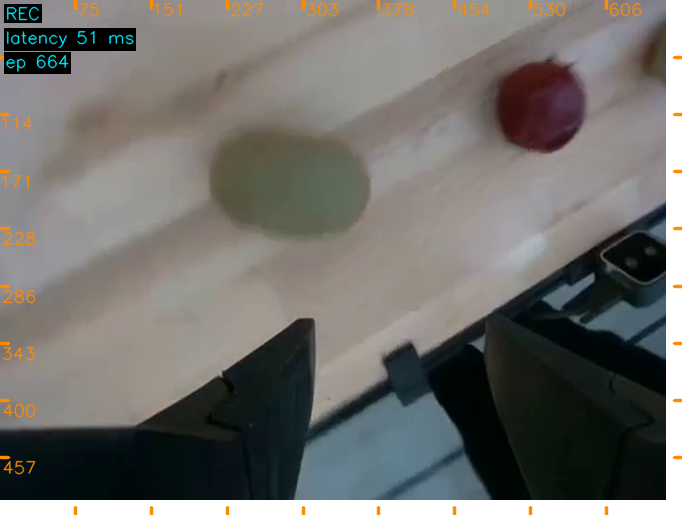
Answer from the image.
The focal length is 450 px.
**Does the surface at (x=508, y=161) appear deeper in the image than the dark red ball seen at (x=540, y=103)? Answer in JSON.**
{"answer": true}

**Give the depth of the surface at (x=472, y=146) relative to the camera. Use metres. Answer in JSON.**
{"answer_m": 0.263}

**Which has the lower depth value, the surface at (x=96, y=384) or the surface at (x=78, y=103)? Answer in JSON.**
{"answer": "surface at (x=78, y=103)"}

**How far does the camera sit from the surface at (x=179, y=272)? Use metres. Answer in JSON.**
{"answer_m": 0.237}

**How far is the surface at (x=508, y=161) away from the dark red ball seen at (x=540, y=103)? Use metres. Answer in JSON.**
{"answer_m": 0.063}

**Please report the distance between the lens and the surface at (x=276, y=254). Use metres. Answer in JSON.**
{"answer_m": 0.252}

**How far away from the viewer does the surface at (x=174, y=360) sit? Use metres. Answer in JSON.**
{"answer_m": 0.260}

